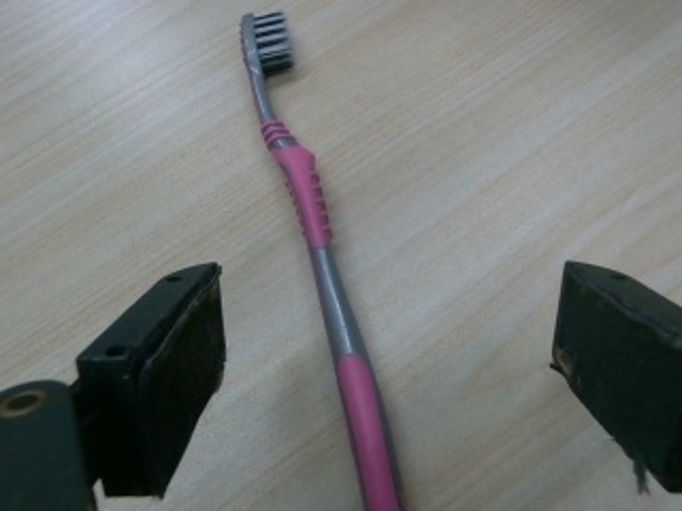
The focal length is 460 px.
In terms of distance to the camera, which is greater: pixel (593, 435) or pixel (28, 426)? Pixel (593, 435).
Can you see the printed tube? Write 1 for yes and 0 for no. 0
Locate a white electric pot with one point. I can't see the white electric pot here.
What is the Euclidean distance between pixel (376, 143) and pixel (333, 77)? 35 mm.
